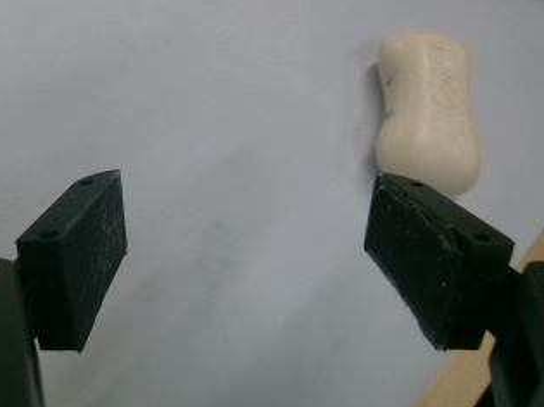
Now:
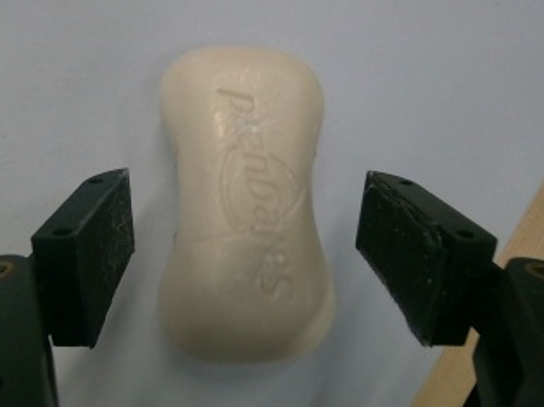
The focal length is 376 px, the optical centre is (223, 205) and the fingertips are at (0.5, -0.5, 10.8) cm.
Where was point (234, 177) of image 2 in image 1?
[435, 81]
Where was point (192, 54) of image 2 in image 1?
[404, 28]
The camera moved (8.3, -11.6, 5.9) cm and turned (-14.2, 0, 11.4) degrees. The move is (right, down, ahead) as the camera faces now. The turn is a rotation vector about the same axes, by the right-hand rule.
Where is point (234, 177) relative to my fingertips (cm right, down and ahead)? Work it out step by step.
Match in image 1: (435, 81)
Lens distortion: small
Without the rotation = (435, 81) rotated by (14.2, 0, -11.4) degrees = (422, -82)
Disparity in y = -82 - 177 = -259 px
Pixels from centre = -82 - 205 = -287 px
Depth = (focal length * move down - pixels from centre * move ahead) / disparity = (376 * (-11.6) - (-287) * 5.9) / (-259) = (-4361.6 - (-1693.3)) / (-259) = -2668.3 / (-259) = 10.3 cm
Right of the camera = (x - centre x) * depth / focal length = (234 - 223) * 10.3 / 376 = 0.3 cm
Down from the camera = (y - centre y) * depth / focal length = (177 - 205) * 10.3 / 376 = -0.8 cm
From the fingertips = (right, down, depth) - fingertips = (0.3, -0.8, 10.3) - (0.5, -0.5, 10.8) = (-0.2, -0.3, -0.5) cm
If I closed now, would that point be between the fingertips? yes
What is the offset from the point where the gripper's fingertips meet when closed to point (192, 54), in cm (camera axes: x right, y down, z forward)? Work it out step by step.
Match in image 1: (404, 28)
Lens distortion: small
Without the rotation = (404, 28) rotated by (14.2, 0, -11.4) degrees = (382, -145)
Disparity in y = -145 - 54 = -199 px
Pixels from centre = -145 - 205 = -350 px
Depth = (focal length * move down - pixels from centre * move ahead) / disparity = (376 * (-11.6) - (-350) * 5.9) / (-199) = (-4361.6 - (-2065)) / (-199) = -2296.6 / (-199) = 11.5 cm
Right of the camera = (x - centre x) * depth / focal length = (192 - 223) * 11.5 / 376 = -0.9 cm
Down from the camera = (y - centre y) * depth / focal length = (54 - 205) * 11.5 / 376 = -4.6 cm
From the fingertips = (right, down, depth) - fingertips = (-0.9, -4.6, 11.5) - (0.5, -0.5, 10.8) = (-1.4, -4.1, 0.7) cm
If I closed now, would that point be between the fingertips? no
